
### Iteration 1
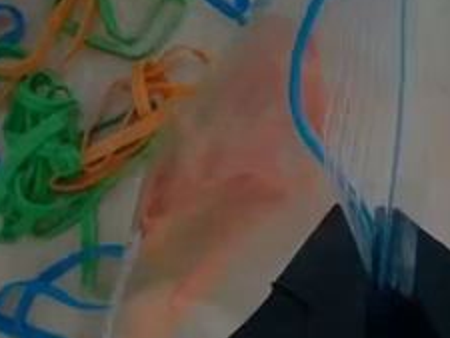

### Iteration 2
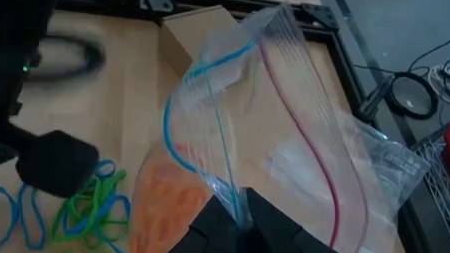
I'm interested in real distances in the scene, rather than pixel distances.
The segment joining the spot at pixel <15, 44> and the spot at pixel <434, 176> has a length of 134 cm.
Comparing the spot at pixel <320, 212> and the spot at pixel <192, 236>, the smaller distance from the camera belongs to the spot at pixel <192, 236>.
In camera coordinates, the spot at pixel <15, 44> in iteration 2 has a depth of 19 cm.
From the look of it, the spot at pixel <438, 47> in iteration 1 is 32 cm from the camera.
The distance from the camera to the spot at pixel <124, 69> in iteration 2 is 45 cm.
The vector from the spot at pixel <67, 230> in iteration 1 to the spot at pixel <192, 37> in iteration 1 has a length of 10 cm.
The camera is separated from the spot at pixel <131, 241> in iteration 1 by 29 cm.
